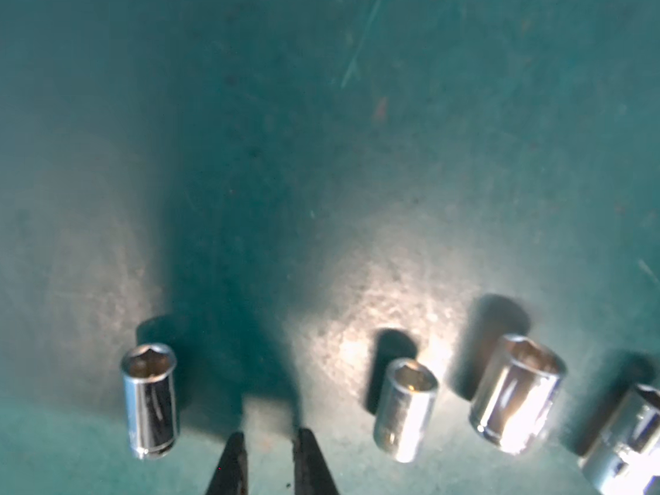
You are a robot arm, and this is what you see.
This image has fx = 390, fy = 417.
[request] What is the longest dimension of the shiny socket at pixel (525, 371)? Roughly is fine.
[reply] Approximately 2 cm.
[request] camera to the shiny socket at pixel (525, 371) distance pls
Roughly is fine.
[reply] Looks like 8 cm.
